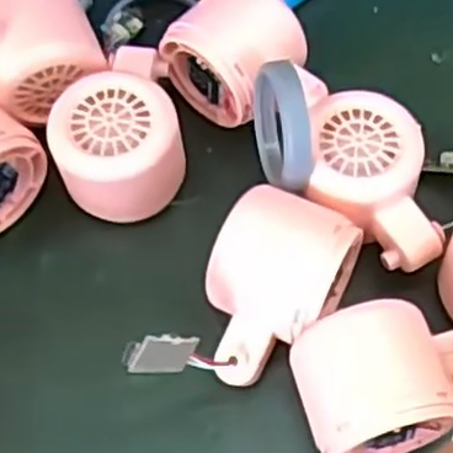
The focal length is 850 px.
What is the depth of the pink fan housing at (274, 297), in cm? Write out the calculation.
Opposite edges: (308, 200), (229, 386)
Actual size ≈ 8.6 cm
Apparent size = √((308 - 229)² + (386 - 200)²) = 202 px
Distance = focal length · actual size / apparent size = 850 · 8.6 / 202 = 36.2 cm
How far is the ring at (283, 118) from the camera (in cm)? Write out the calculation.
Opposite edges: (277, 60), (289, 191)
Actual size ≈ 5.9 cm
Apparent size = √((289 - 277)² + (191 - 60)²) = 132 px
Distance = focal length · actual size / apparent size = 850 · 5.9 / 132 = 38.0 cm
